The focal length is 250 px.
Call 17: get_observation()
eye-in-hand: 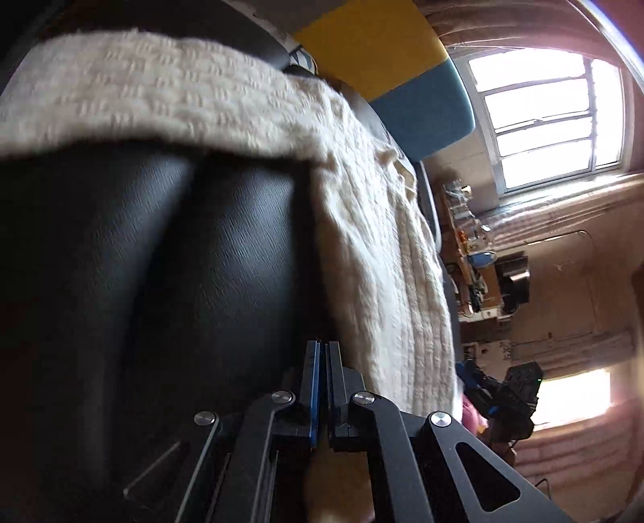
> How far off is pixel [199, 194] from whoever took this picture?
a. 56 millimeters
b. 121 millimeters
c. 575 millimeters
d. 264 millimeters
b. 121 millimeters
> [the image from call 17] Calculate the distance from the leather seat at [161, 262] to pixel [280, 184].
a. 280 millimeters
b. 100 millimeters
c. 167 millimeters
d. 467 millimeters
b. 100 millimeters
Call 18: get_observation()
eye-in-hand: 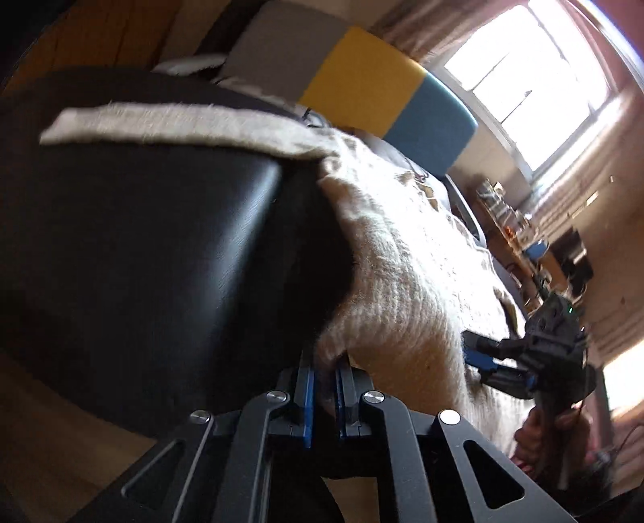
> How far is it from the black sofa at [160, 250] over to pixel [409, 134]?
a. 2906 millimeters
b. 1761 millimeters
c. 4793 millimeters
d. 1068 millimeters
d. 1068 millimeters
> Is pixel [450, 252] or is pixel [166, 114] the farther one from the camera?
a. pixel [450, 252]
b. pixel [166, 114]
a. pixel [450, 252]
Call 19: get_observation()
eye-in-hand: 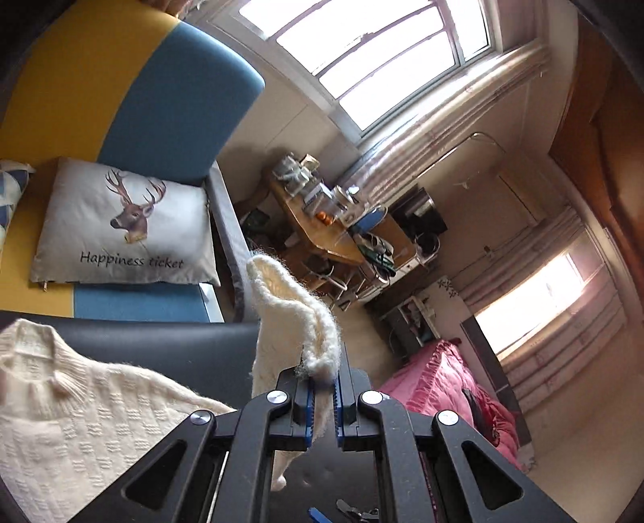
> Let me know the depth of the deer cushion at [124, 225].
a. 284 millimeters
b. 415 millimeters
b. 415 millimeters
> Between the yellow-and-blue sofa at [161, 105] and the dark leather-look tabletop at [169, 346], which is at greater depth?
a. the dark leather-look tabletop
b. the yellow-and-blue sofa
b. the yellow-and-blue sofa
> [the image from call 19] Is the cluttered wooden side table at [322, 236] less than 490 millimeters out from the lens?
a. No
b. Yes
a. No
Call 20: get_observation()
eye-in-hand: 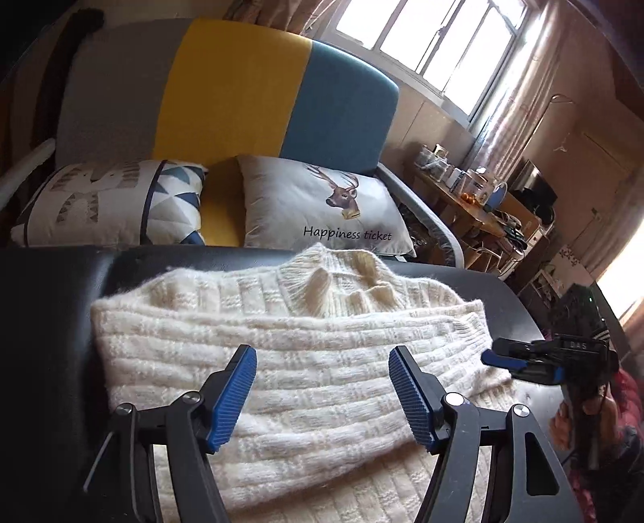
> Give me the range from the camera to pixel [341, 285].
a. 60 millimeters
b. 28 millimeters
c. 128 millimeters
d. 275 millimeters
d. 275 millimeters
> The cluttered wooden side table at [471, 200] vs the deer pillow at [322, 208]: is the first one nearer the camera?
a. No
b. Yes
a. No
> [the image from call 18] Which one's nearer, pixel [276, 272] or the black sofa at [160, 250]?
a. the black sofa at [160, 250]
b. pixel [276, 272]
a. the black sofa at [160, 250]
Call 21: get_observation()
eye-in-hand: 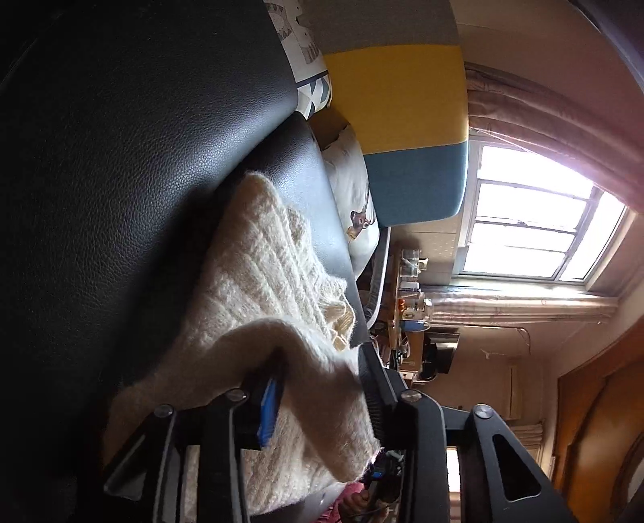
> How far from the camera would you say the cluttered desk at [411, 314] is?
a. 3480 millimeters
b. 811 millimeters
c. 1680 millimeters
c. 1680 millimeters
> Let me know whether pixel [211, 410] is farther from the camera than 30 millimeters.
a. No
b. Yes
b. Yes
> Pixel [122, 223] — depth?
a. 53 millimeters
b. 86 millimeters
b. 86 millimeters
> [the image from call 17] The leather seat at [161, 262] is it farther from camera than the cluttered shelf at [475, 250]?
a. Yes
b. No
b. No
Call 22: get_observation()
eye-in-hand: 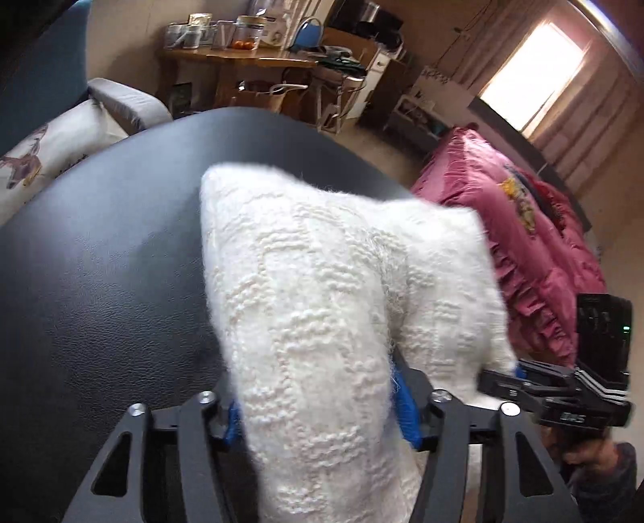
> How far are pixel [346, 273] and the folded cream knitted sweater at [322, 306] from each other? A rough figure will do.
23 millimeters
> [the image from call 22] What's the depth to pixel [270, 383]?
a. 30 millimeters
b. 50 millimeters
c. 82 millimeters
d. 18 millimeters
c. 82 millimeters
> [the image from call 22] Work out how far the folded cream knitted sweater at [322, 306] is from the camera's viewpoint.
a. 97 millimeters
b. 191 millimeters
a. 97 millimeters
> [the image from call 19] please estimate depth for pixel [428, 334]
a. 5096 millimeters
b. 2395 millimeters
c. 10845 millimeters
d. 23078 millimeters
b. 2395 millimeters
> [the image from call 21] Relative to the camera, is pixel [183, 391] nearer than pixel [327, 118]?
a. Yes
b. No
a. Yes
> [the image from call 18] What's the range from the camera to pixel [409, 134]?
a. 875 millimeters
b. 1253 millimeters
a. 875 millimeters
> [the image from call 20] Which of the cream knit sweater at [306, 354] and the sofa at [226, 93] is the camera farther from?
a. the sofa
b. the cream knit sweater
a. the sofa
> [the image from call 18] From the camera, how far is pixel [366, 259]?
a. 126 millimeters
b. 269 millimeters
a. 126 millimeters
